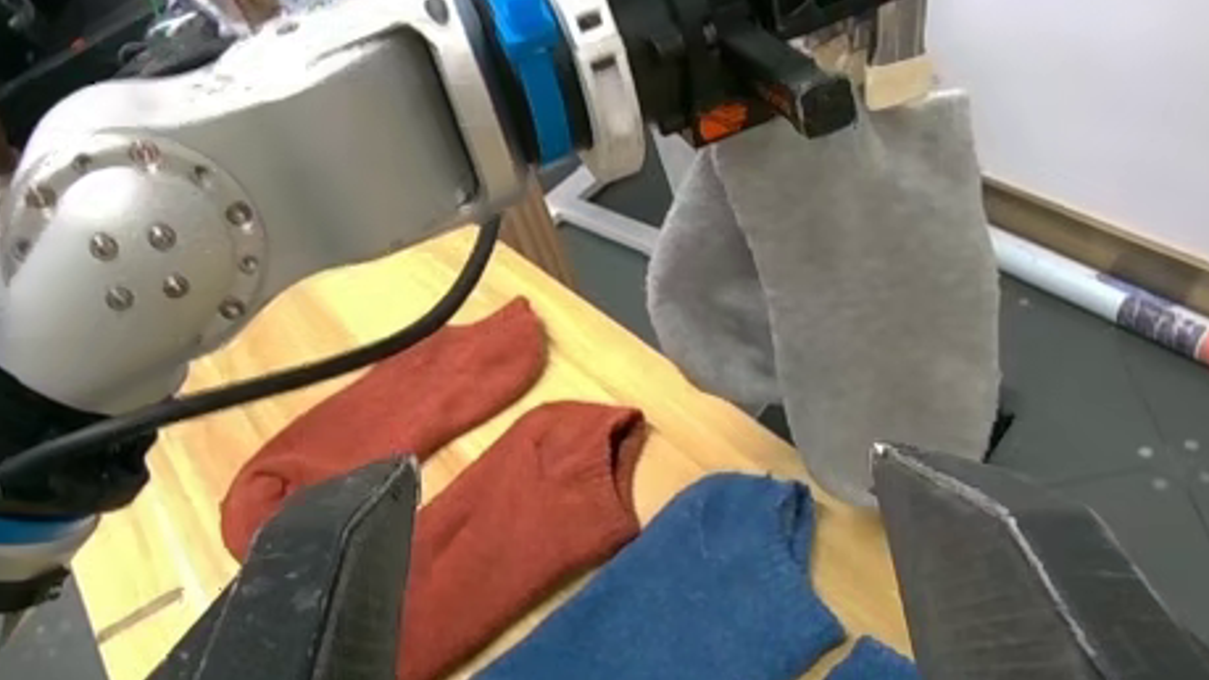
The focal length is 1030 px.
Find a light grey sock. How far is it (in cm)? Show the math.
Position in the image: (859, 220)
Edge pixels: (769, 321), (997, 279)
Size in pixels = sqrt((997 - 769)^2 + (321 - 279)^2) = 232 px
True size ≈ 7.9 cm
Depth = focal length * true size / size in pixels = 1030 * 7.9 / 232 = 35.1 cm
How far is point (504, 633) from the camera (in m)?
0.431
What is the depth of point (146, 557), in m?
0.514
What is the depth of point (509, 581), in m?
0.441
